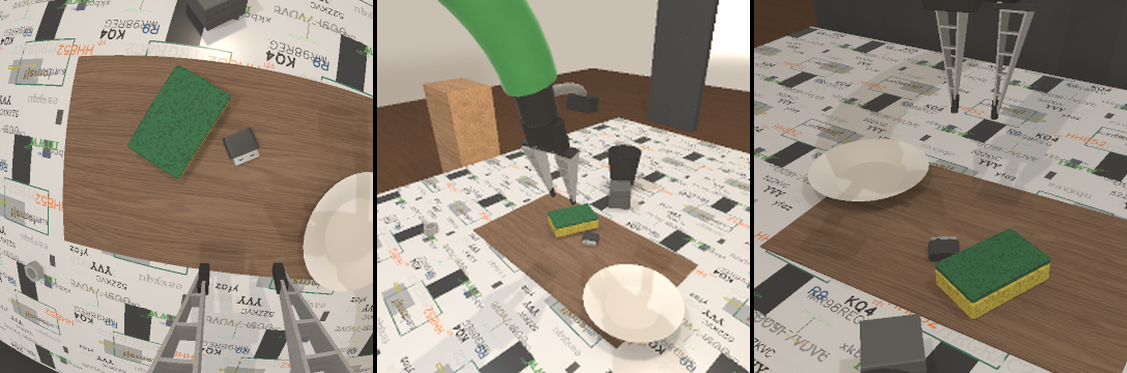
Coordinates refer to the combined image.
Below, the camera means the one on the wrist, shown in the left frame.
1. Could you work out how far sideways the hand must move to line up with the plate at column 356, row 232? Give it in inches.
For the plate at column 356, row 232: 5.7 inches right.
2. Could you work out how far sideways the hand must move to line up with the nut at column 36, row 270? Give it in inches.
For the nut at column 36, row 270: 10.2 inches left.
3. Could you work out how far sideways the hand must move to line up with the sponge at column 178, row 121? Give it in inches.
For the sponge at column 178, row 121: 2.0 inches left.
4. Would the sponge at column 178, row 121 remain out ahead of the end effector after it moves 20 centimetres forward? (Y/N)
N.
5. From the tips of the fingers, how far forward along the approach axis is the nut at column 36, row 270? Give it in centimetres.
Roughly 8.1 centimetres ahead of the tips.
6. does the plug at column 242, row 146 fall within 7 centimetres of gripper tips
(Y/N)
N.
